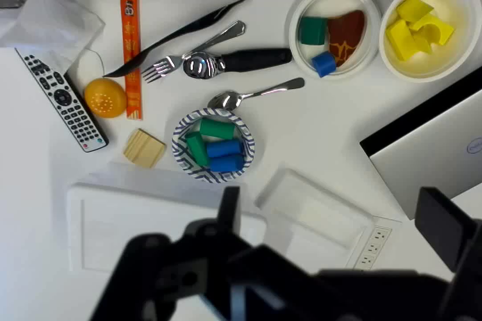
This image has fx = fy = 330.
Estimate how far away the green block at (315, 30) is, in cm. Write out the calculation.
Real size ~ 4.6 cm
Endpoints: (298, 30), (327, 31)
Size in pixels = sqrt((327 - 298)**2 + (31 - 30)**2) = 29 px
Depth = focal length * real size / size in pixels = 330 * 4.6 / 29 = 52.3 cm
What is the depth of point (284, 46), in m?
0.551
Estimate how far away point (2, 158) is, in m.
0.630
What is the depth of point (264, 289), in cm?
8.3
